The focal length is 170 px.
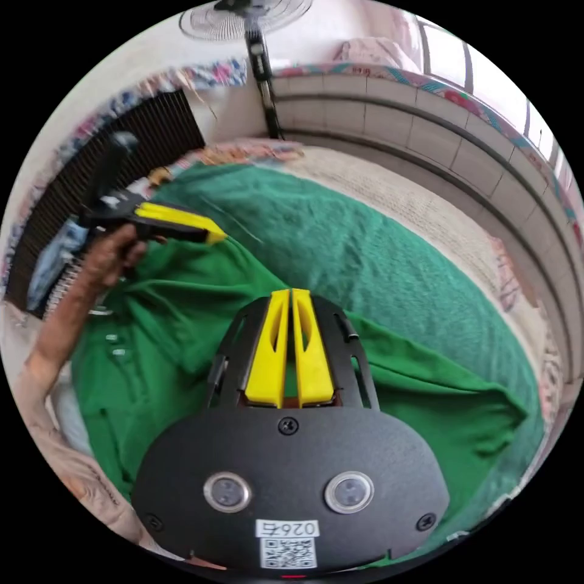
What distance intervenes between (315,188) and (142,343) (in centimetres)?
51.8

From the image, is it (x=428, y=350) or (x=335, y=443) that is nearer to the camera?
(x=335, y=443)

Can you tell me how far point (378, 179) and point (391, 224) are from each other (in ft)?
0.846

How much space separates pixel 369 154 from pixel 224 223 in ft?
4.014

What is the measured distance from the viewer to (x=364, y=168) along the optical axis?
1.485 feet

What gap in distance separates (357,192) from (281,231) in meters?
0.260

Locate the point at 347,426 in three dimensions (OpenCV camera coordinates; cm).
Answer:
(1.8, 4.2, 4.4)

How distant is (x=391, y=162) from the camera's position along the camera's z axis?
0.840m

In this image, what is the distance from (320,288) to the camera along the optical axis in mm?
268

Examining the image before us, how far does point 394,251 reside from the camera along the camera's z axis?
0.269 m

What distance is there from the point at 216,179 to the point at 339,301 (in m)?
0.582

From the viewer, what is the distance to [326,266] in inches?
11.01

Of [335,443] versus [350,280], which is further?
[350,280]

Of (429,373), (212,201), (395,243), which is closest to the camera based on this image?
(429,373)

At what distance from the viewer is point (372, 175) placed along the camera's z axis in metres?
0.430

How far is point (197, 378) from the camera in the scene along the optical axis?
8.42 inches

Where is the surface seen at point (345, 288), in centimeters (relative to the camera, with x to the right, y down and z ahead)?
(8.6, -1.4, 26.0)

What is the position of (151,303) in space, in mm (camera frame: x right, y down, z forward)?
(-282, 13, 276)

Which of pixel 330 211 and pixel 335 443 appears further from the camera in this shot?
pixel 330 211

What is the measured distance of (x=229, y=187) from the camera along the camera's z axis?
440 millimetres

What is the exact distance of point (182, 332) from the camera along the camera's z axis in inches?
9.64

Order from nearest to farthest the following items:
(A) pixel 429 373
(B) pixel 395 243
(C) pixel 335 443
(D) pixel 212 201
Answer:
(C) pixel 335 443 < (A) pixel 429 373 < (B) pixel 395 243 < (D) pixel 212 201

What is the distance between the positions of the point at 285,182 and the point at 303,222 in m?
0.189
